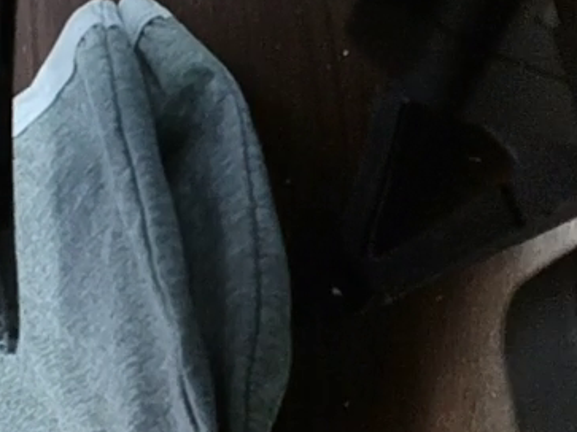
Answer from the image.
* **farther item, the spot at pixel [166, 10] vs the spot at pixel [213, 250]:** The spot at pixel [166, 10]
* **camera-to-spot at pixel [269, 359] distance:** 134 millimetres
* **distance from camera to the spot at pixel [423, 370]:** 140 millimetres
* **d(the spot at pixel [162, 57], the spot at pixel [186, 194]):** 47 millimetres
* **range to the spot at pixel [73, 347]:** 162 millimetres
